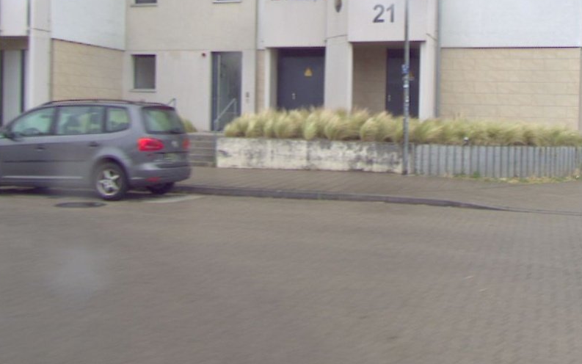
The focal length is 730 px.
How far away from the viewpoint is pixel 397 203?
1199 cm

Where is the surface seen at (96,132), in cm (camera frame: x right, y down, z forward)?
(-326, -80, 1228)

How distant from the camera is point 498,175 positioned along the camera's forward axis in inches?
641

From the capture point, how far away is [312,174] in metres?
16.0

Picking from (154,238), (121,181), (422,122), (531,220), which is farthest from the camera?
(422,122)

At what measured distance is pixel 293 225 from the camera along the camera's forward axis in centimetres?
932

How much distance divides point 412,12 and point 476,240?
10775 mm

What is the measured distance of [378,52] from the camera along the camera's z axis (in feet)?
67.1

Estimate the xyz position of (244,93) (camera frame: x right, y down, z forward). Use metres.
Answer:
(-1.37, -2.55, 21.68)

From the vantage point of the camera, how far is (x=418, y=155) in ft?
54.1

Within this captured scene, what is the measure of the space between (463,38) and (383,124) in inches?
175

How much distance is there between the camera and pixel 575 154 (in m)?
17.5

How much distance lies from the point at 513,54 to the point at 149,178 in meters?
11.5

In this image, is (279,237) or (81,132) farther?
(81,132)

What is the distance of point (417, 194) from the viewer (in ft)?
41.1

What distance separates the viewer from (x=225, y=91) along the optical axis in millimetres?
23118

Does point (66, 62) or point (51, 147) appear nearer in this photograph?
point (51, 147)

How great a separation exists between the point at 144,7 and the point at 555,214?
1559 centimetres

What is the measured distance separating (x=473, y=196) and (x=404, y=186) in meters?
1.48

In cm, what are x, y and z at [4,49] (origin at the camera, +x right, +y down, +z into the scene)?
(-796, -355, 2030)

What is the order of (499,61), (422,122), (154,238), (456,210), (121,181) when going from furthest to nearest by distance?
1. (499,61)
2. (422,122)
3. (121,181)
4. (456,210)
5. (154,238)

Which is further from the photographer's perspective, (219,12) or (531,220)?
(219,12)

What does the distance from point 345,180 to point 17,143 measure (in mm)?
6166
